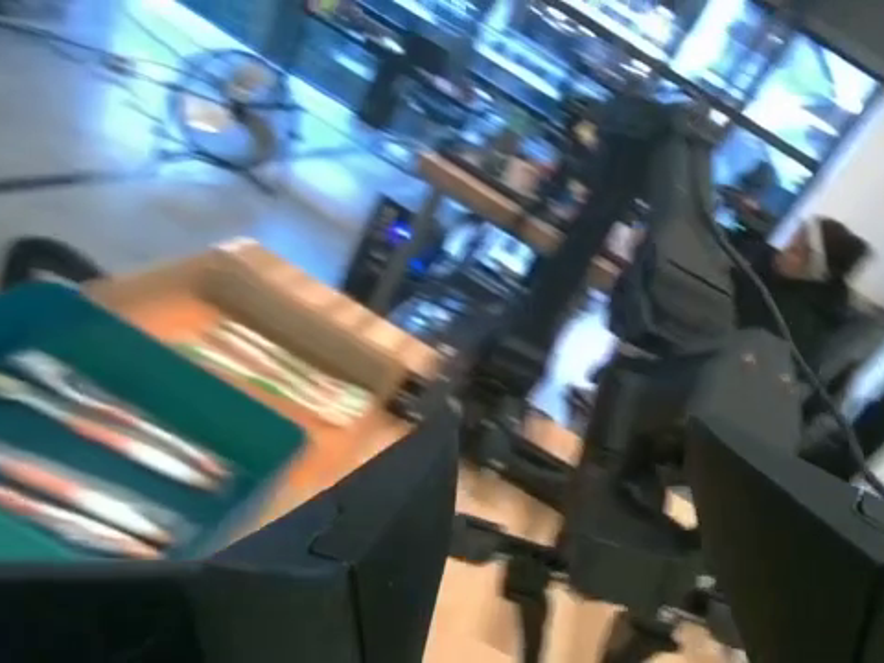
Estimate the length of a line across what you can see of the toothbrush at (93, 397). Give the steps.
Real span ≈ 19.1 cm
Edges: (19, 354), (227, 476)
Apparent span = √((227 − 19)² + (476 − 354)²) = 241 px
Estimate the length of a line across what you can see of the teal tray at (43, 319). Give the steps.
Real span ≈ 11.3 cm
Edges: (65, 465), (147, 335)
Apparent span = √((147 − 65)² + (465 − 335)²) = 154 px
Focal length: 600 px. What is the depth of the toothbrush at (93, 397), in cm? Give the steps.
Distance from the camera = focal length × real span / apparent span = 600 × 19.1 / 241 = 47.6 cm
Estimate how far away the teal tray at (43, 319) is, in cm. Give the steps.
Distance from the camera = focal length × real span / apparent span = 600 × 11.3 / 154 = 44.0 cm
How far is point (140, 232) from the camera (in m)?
2.256
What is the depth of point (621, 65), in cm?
398.3
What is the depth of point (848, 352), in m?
2.141
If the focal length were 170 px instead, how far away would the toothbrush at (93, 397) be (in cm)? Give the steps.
Distance from the camera = focal length × real span / apparent span = 170 × 19.1 / 241 = 13.5 cm
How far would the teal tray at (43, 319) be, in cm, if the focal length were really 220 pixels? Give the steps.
Distance from the camera = focal length × real span / apparent span = 220 × 11.3 / 154 = 16.1 cm
